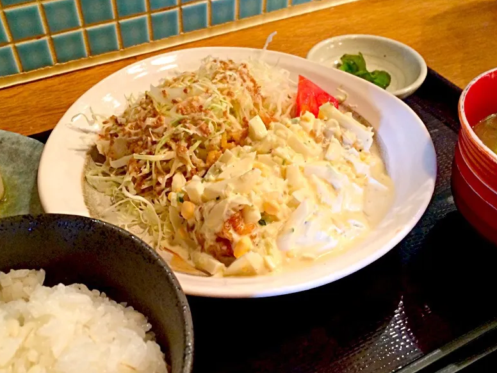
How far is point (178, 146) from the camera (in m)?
0.310
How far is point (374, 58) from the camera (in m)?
0.395
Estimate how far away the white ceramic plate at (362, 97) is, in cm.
30.0
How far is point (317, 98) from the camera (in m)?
0.340
